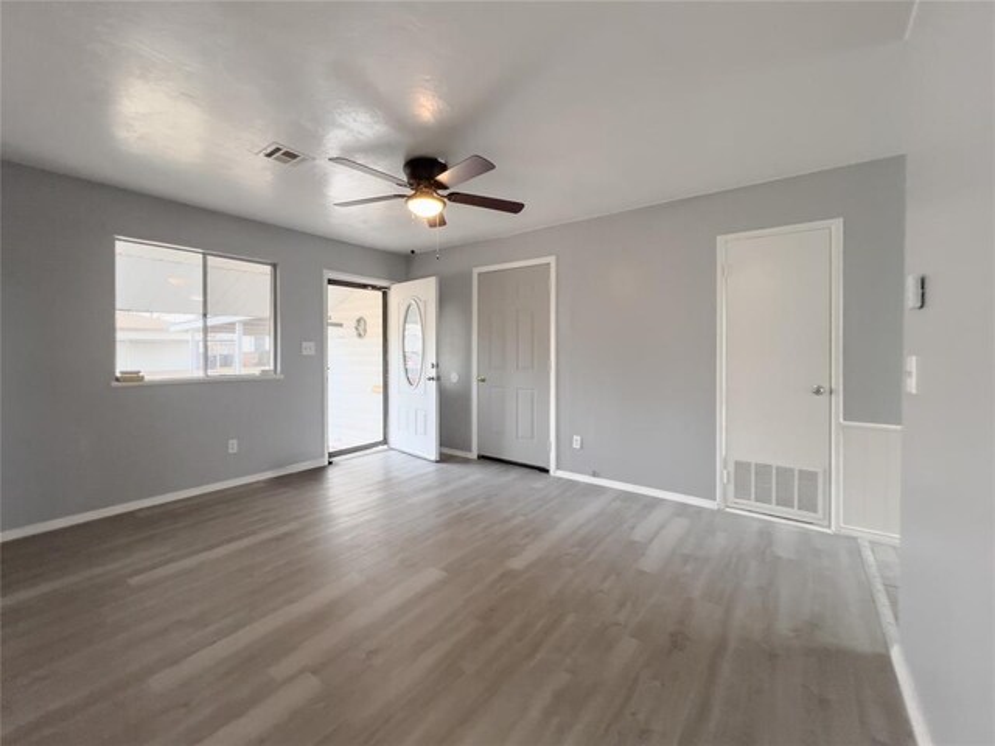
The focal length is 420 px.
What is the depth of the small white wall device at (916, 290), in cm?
150.8
